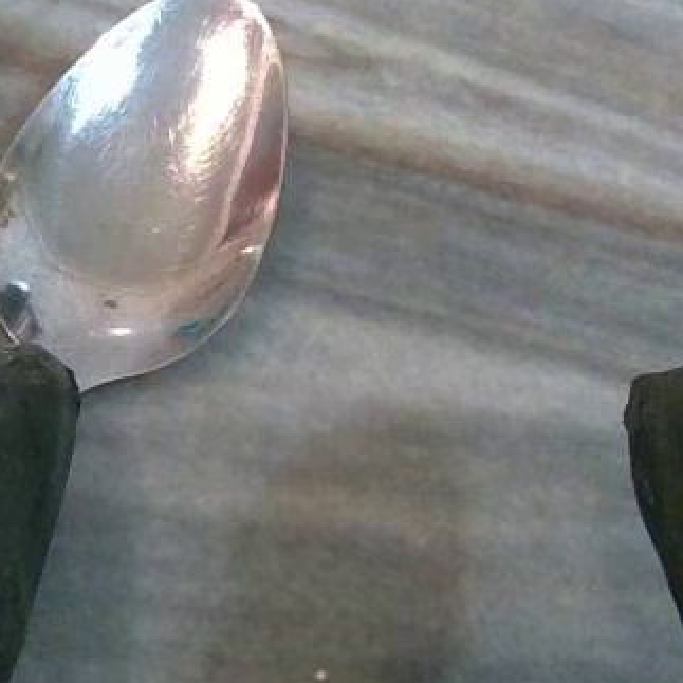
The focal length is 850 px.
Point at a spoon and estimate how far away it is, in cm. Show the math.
Position in the image: (140, 187)
Edge pixels: (40, 104), (259, 263)
Apparent size = sqrt((259 - 40)^2 + (263 - 104)^2) = 271 px
True size: about 4.0 cm
Depth = focal length * true size / apparent size = 850 * 4.0 / 271 = 12.5 cm
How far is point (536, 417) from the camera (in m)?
0.13
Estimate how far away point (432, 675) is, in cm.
10.4
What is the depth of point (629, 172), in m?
0.17
